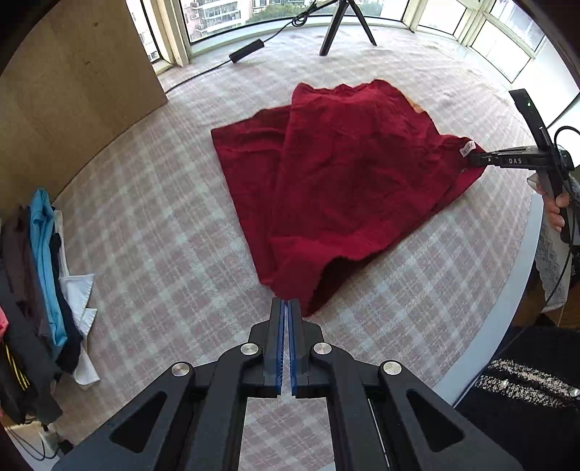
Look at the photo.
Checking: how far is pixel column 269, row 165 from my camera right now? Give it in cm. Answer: 26.5 cm
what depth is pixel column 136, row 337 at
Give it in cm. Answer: 21.8 cm
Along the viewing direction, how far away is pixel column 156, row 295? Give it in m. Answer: 0.240 m
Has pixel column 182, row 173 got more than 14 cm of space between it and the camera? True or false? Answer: true
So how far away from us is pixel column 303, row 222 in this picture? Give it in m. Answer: 0.238 m
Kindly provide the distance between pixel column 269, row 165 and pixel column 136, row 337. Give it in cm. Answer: 27.8 cm
